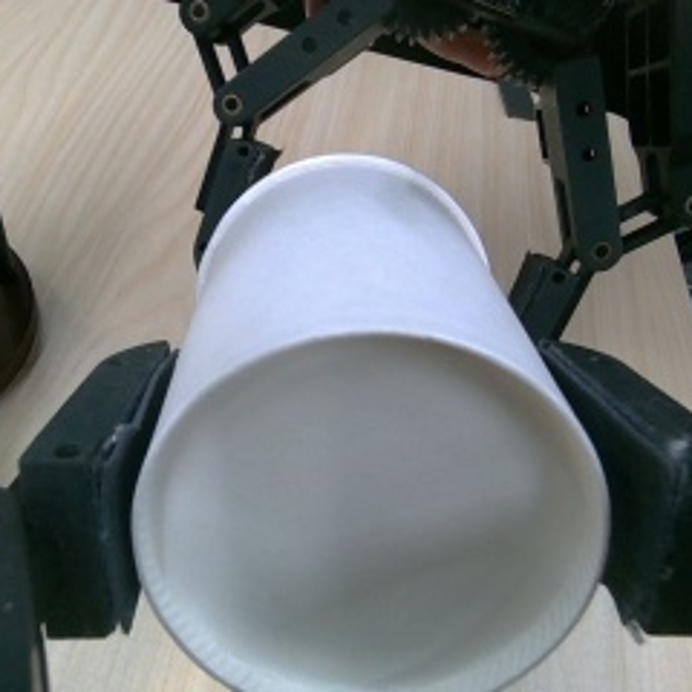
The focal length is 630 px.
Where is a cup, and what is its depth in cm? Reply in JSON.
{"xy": [373, 497], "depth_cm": 7.1}
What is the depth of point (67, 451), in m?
0.071
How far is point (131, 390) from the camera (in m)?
0.084
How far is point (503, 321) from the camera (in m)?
0.077
